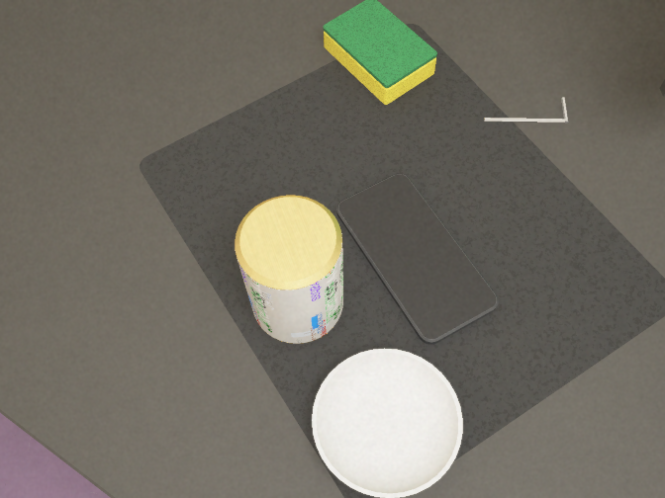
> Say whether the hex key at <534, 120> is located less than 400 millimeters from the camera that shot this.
No.
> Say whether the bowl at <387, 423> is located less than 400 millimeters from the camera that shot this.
No.
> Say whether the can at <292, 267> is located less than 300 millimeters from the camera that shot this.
No.
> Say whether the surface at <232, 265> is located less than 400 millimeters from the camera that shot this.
No.
